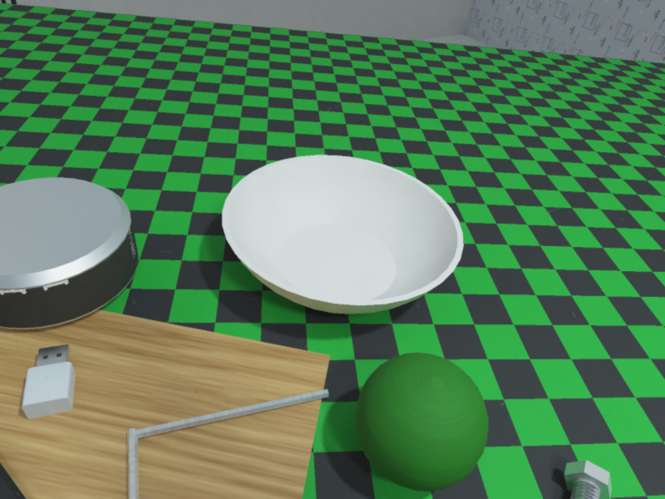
Please tell me the depth of the hex key seen at 196,422 as seen from the camera. In millimeters, please.

201

Please identify which of the plug seen at 50,383 and the ball seen at 421,422 is nearest the camera.

ball

depth of the spot at pixel 243,205 relative to the spot at pixel 435,382, how much more
In millimeters, please.

105

How much distance separates the camera from the spot at pixel 454,464 in millimeters?

166

please estimate depth for the spot at pixel 652,348
In millimeters, please.

267

what depth is the bowl seen at 342,233 at
In millimeters, please.

307

Okay, the spot at pixel 273,195 versus the spot at pixel 497,219: which one's closer to the camera?

spot at pixel 273,195

